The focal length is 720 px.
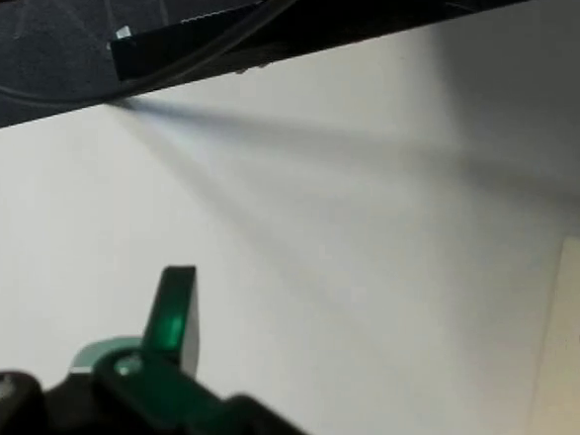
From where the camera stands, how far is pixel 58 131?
0.324m

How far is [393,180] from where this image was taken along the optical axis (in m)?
0.331

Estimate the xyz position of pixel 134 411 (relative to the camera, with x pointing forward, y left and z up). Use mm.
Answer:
(103, 22, -28)

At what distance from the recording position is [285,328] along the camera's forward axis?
1.114 feet

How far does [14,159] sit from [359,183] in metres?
0.158

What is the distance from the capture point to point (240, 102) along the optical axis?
32.5cm

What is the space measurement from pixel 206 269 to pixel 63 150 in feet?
0.278

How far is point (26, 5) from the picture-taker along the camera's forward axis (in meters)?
1.349

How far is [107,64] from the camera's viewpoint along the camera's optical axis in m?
1.368

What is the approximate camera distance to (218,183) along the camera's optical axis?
0.330 m

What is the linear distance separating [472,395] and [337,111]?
0.148m

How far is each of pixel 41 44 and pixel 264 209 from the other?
117.3 centimetres

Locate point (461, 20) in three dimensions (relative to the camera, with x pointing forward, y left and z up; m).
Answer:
(0.323, -0.076, 0.087)

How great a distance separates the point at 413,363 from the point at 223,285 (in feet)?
0.315

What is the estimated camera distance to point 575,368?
314 millimetres

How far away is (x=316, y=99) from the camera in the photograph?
1.068ft

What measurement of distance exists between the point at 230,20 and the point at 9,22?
42.3cm

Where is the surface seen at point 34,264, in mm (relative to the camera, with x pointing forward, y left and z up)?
(333, 119, -22)
